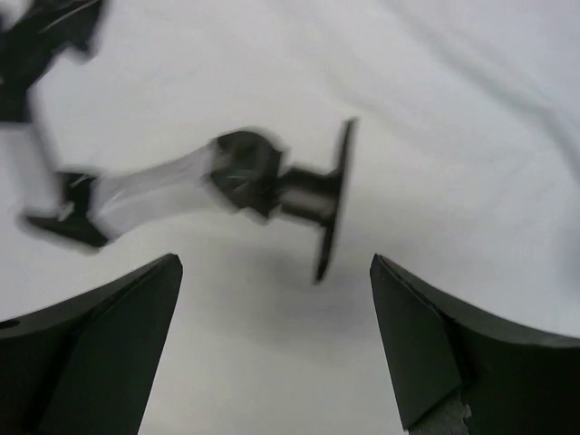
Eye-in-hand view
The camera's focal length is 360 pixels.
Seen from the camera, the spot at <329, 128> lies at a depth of 23.9 cm.
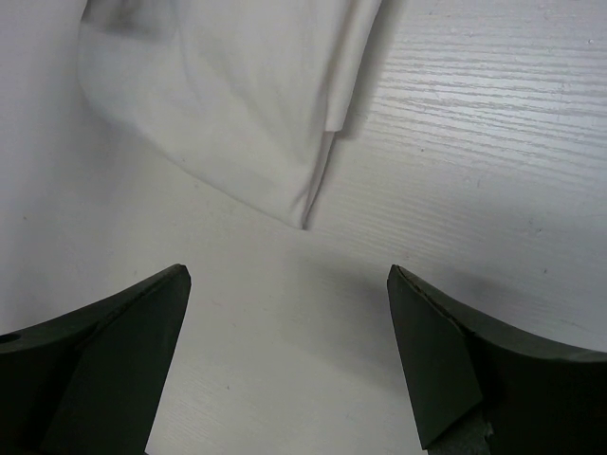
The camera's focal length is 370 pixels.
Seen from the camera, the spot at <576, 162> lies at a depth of 19.1 cm.
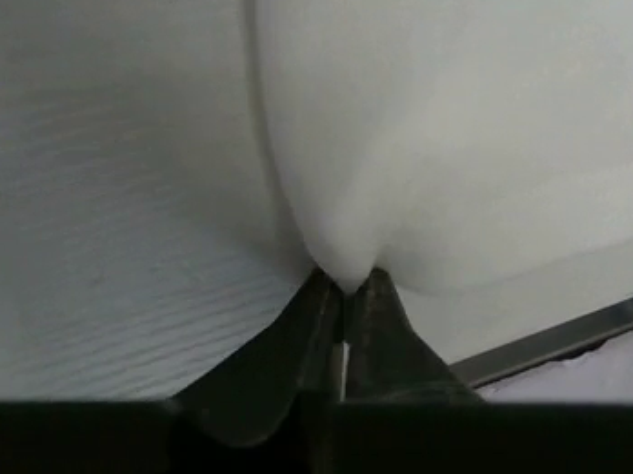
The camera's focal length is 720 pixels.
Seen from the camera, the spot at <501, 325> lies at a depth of 18.7 cm.
